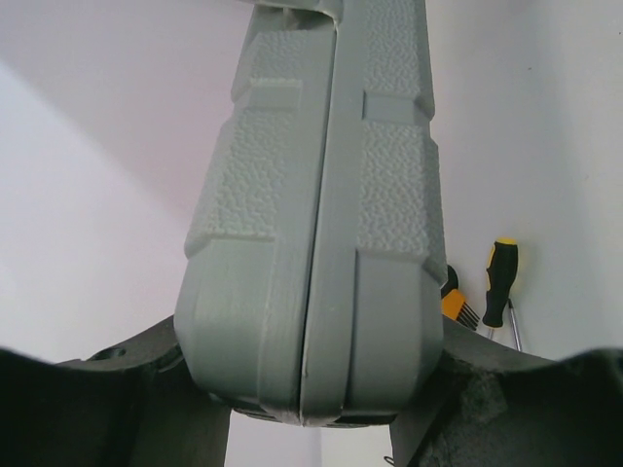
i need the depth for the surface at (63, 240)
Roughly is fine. ~64 cm
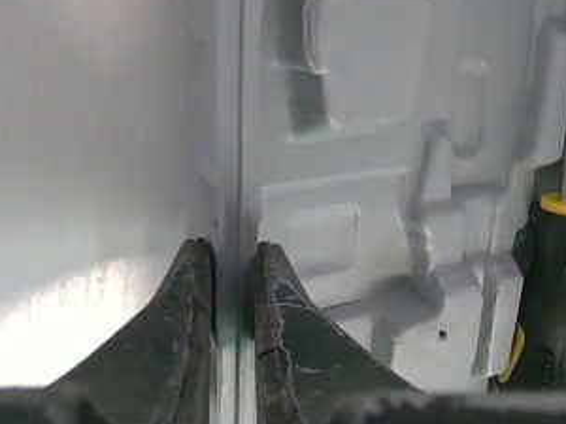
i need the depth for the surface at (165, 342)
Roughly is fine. ~9 cm
